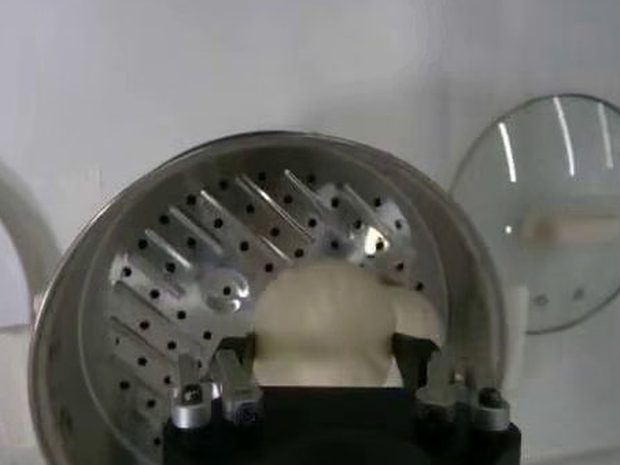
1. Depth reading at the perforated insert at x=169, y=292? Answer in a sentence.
It's about 319 mm away.
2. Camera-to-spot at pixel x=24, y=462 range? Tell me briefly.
About 472 mm.
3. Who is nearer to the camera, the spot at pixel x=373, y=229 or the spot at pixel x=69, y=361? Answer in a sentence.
The spot at pixel x=69, y=361 is closer to the camera.
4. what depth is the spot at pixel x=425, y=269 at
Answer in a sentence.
It's about 353 mm away.
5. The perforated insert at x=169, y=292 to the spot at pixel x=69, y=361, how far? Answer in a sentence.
It comes to 76 mm.
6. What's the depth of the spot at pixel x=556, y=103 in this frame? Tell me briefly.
511 mm or so.
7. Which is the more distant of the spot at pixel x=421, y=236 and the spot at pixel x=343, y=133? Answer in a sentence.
The spot at pixel x=343, y=133 lies farther out.
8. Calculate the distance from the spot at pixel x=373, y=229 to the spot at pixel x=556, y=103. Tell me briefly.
About 321 mm apart.
